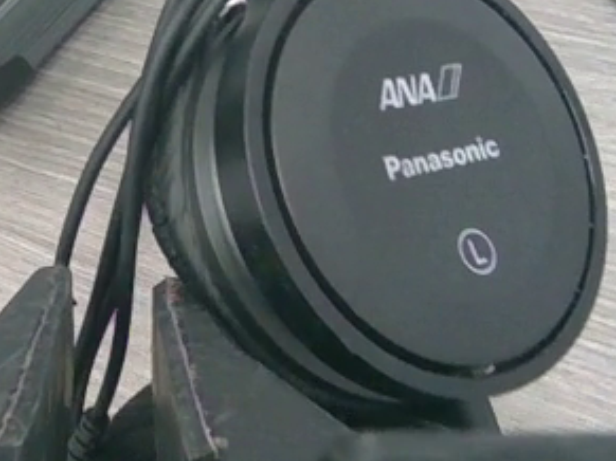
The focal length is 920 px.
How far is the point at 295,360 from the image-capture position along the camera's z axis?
134 mm

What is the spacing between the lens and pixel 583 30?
416mm

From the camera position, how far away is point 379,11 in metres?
0.15

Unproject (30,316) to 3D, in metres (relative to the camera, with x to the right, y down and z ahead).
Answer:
(-0.036, 0.011, 0.117)

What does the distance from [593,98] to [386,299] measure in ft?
0.96

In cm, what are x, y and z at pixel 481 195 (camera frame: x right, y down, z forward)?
(2.6, -0.6, 15.2)

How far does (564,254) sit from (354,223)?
1.59 inches

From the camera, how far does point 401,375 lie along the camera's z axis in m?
0.13

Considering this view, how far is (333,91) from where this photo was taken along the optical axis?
0.14 meters

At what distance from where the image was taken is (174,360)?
0.345 feet

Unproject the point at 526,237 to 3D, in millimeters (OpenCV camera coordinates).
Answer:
(33, 1, 155)

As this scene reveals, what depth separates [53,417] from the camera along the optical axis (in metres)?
0.11

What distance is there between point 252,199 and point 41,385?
0.141 feet

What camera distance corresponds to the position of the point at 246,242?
0.13 meters

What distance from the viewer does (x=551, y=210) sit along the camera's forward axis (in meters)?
0.16
